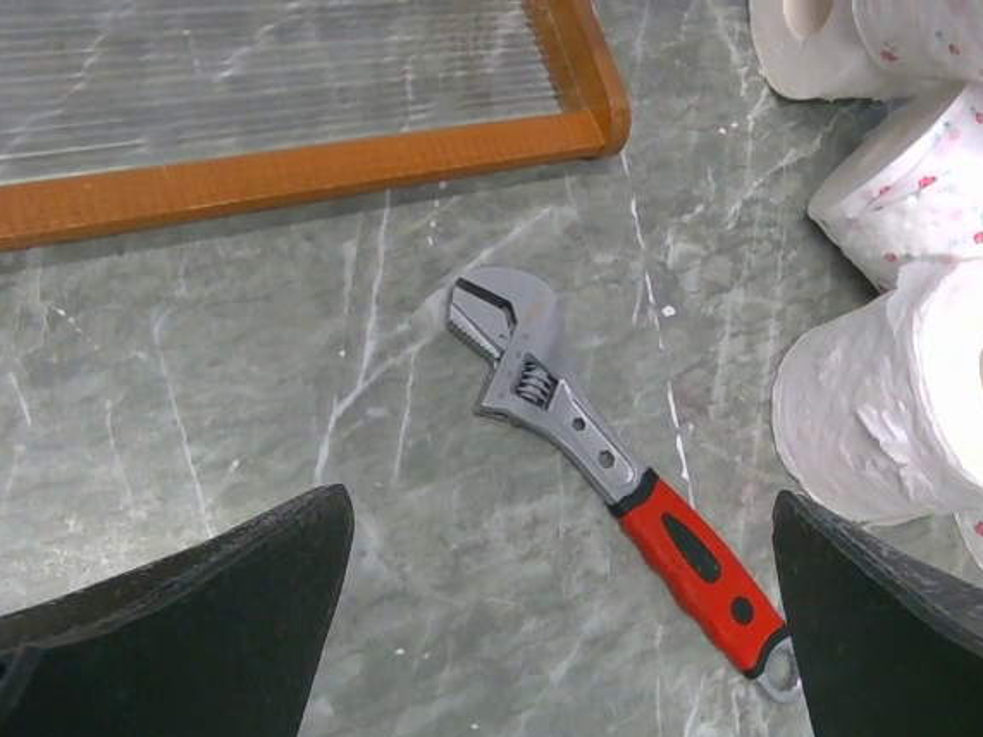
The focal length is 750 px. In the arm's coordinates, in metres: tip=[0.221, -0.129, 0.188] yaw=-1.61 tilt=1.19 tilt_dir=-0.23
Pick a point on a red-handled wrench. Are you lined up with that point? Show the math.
Red-handled wrench: pixel (506, 319)
Going straight down, the gripper lands at: (391, 560)
Gap right in the image ≈ 0.041 m
Gap up in the image ≈ 0.109 m
Image right, in the arm's axes = (cos(yaw), sin(yaw)) = (cos(-1.61), sin(-1.61)) = (-0.039, -0.999)
Image up, in the arm's axes = (-sin(yaw), cos(yaw)) = (0.999, -0.039)
Move = gap right × image right + gap up × image up = 0.041 × (-0.039, -0.999) + 0.109 × (0.999, -0.039) = (0.107, -0.045) m
Goal = tip + move = (0.221, -0.129) + (0.107, -0.045) = (0.328, -0.174) m
Length of the move = √(0.107² + (-0.045)²) = 0.116 m
Lined up (within 0.02 m)? 0.116 ≥ 0.02, so no
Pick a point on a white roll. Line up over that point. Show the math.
White roll: pixel (927, 388)
Going straight down, the gripper lands at: (391, 560)
Gap right in the image ≈ 0.194 m
Gap up in the image ≈ 0.072 m
Image right, in the arm's axes = (cos(yaw), sin(yaw)) = (cos(-1.61), sin(-1.61)) = (-0.039, -0.999)
Image up, in the arm's axes = (-sin(yaw), cos(yaw)) = (0.999, -0.039)
Move = gap right × image right + gap up × image up = 0.194 × (-0.039, -0.999) + 0.072 × (0.999, -0.039) = (0.064, -0.197) m
Goal = tip + move = (0.221, -0.129) + (0.064, -0.197) = (0.285, -0.326) m
Length of the move = √(0.064² + (-0.197)²) = 0.207 m
Lined up before moving (within 0.02 m)? 0.207 ≥ 0.02, so no
